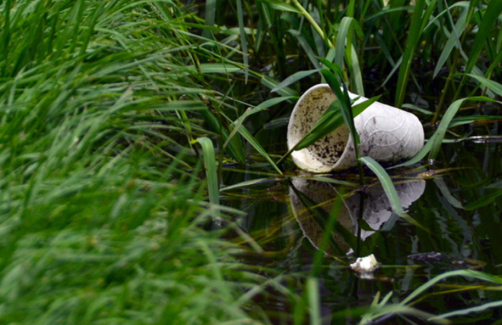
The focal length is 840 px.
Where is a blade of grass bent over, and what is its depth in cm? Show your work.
Position in the image: (345, 114)
Edge pixels: (327, 70), (365, 183)
Size in the image = √((365 − 327)² + (183 − 70)²) = 119 px
Physical size ≈ 9.5 cm
Distance = focal length × physical size / size in the image = 840 × 9.5 / 119 = 67.1 cm
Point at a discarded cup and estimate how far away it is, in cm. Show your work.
Position in the image: (339, 144)
Edge pixels: (287, 130), (423, 136)
Size in the image = √((423 − 287)² + (136 − 130)²) = 136 px
Physical size ≈ 12.6 cm
Distance = focal length × physical size / size in the image = 840 × 12.6 / 136 = 77.8 cm
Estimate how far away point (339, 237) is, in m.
0.622
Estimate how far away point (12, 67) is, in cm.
57.9
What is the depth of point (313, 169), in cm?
77.1
